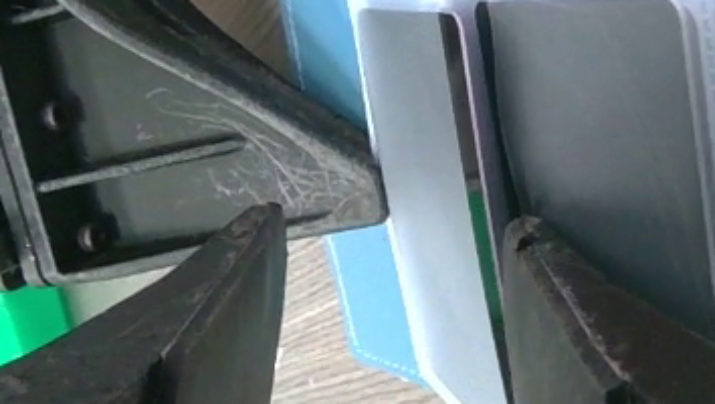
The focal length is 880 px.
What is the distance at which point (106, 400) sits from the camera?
7.2 centimetres

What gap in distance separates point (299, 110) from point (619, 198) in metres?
0.091

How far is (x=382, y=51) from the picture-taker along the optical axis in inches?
6.70

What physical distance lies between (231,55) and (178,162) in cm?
2.7

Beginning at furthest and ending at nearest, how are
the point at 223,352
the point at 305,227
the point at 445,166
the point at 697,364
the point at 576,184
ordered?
the point at 305,227 → the point at 445,166 → the point at 576,184 → the point at 223,352 → the point at 697,364

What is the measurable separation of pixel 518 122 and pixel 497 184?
0.014m

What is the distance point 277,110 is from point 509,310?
7.5cm

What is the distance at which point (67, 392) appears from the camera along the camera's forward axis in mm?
75

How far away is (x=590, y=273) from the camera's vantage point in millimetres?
111

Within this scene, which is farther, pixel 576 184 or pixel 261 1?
pixel 261 1

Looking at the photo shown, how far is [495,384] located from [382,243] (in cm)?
5.8

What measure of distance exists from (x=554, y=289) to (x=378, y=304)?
0.117 m

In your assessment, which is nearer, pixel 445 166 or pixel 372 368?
pixel 445 166

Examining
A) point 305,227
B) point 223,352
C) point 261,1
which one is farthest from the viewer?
point 261,1

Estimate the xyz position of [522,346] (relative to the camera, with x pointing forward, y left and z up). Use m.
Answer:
(0.130, -0.025, -0.021)

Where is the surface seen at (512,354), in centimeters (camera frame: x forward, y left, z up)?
(14.5, -2.6, -2.5)

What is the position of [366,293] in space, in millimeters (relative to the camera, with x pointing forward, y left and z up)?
(225, -3, -23)

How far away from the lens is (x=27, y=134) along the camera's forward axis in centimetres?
20.0

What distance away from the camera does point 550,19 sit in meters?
0.124

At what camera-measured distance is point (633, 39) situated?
0.108 m

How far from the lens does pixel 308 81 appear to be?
22.0cm

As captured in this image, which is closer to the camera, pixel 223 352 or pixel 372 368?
pixel 223 352

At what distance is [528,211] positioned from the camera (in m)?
0.147
